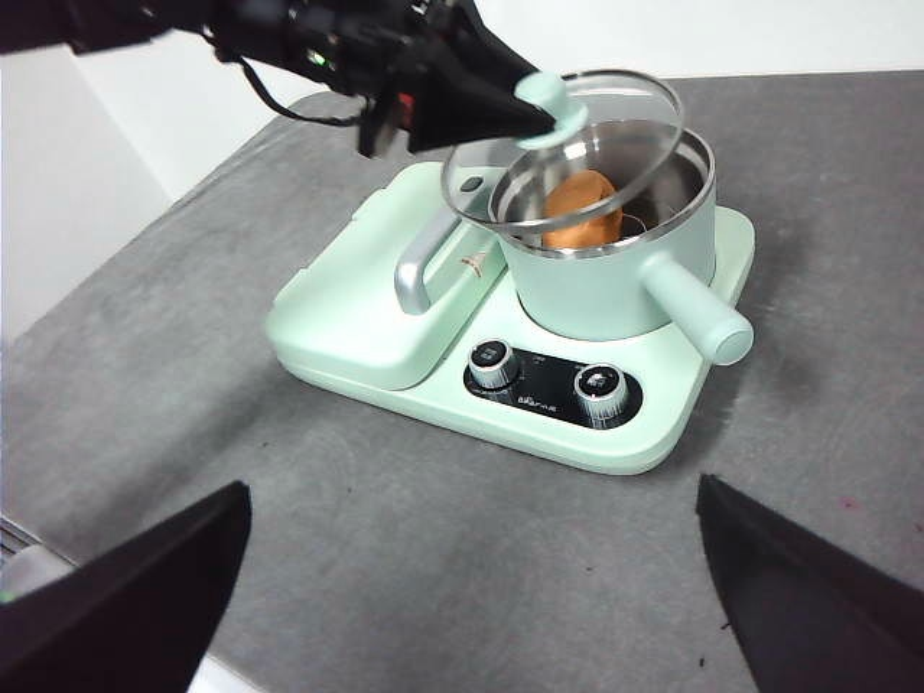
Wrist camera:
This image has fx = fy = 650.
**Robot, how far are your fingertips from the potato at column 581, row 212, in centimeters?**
About 33.2 cm from the potato at column 581, row 212.

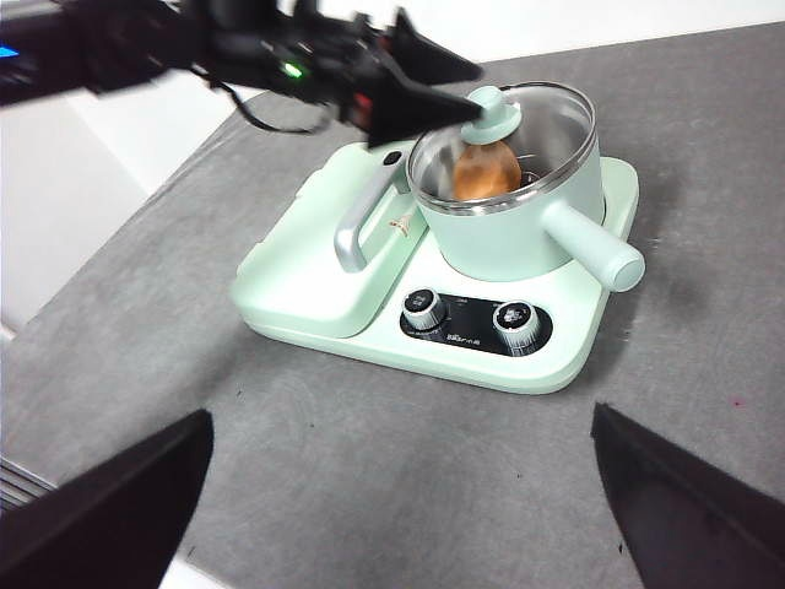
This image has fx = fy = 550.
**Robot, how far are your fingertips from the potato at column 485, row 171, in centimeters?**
About 35.7 cm from the potato at column 485, row 171.

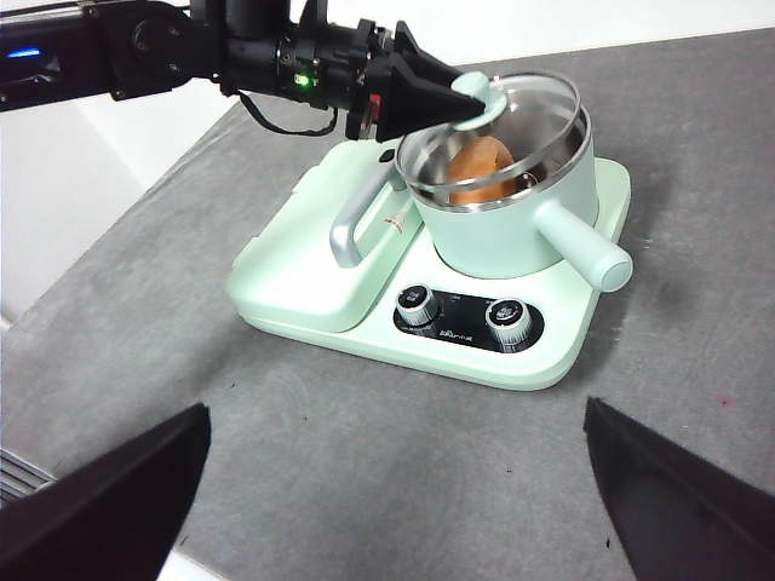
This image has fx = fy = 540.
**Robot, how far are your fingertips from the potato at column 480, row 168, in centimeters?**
About 35.6 cm from the potato at column 480, row 168.

